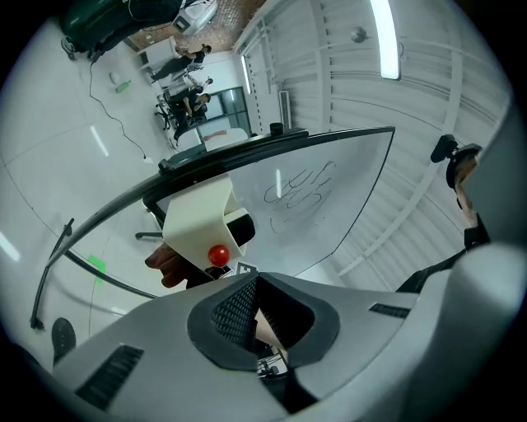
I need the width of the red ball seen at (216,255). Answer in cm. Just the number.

2.9

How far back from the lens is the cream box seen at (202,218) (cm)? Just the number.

14.4

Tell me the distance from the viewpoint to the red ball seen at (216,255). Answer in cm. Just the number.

16.0

